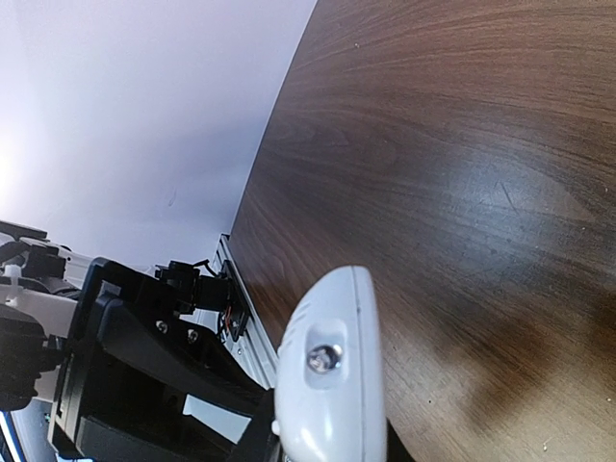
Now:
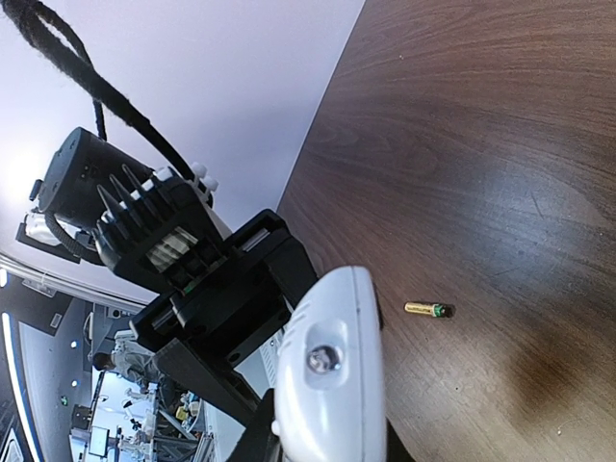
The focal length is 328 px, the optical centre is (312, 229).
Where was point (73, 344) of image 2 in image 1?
hidden
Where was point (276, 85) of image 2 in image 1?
[231, 82]
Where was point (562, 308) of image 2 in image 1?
[543, 313]
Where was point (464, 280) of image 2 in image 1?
[431, 283]
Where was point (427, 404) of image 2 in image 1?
[400, 418]
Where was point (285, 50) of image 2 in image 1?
[239, 46]
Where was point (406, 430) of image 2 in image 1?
hidden
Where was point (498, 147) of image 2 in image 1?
[462, 135]
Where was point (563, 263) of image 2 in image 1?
[542, 262]
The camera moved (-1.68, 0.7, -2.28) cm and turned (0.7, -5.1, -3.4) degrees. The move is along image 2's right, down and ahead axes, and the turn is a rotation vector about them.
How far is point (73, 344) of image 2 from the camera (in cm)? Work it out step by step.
Same point in image 1: hidden, so can't triangulate
Estimated depth ≈ 397.1 cm
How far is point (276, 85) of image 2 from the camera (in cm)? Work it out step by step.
Same point in image 1: (231, 82)
Lens distortion: too large to triangulate
Estimated depth ≈ 67.3 cm
